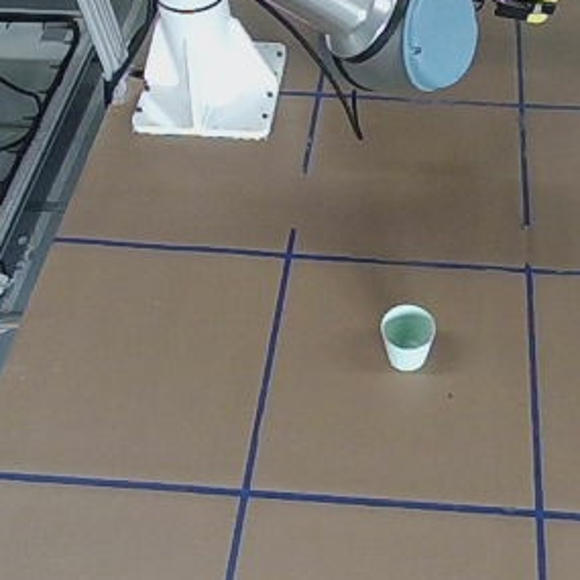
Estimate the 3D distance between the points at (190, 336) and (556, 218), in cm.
64.5
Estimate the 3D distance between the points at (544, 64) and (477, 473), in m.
0.894
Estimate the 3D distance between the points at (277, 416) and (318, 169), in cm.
48.5
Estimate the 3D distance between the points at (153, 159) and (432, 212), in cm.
52.3
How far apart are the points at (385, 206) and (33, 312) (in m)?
0.598
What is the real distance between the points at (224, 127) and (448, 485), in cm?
78.9
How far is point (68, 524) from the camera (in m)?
1.000
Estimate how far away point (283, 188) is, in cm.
134.1
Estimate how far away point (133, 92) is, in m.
1.463
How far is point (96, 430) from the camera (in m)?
1.076
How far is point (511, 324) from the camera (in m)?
1.180
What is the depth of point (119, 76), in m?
1.435
